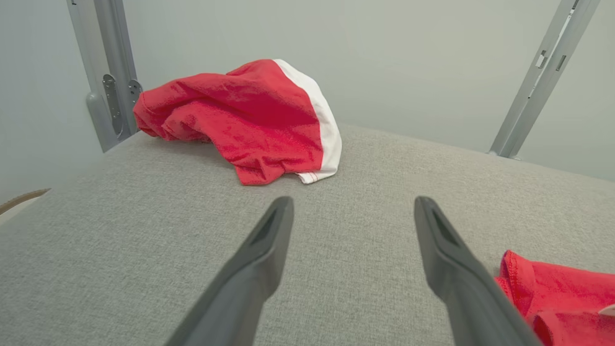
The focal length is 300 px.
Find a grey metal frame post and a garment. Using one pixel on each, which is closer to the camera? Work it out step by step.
Grey metal frame post: at (577, 7), depth: about 61.0 cm
Garment: at (255, 110), depth: about 32.5 cm
Comparison: 32.5 < 61.0
Closer: garment
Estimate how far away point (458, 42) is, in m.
0.669
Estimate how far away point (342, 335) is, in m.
0.202
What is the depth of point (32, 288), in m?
0.196
